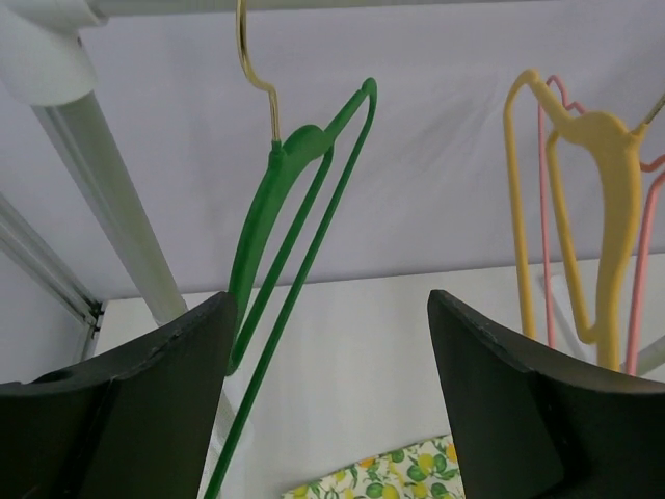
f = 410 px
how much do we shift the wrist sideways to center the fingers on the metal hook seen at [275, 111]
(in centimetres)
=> 5.8 cm to the left
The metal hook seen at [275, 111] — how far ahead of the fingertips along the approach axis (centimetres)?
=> 30.3 cm
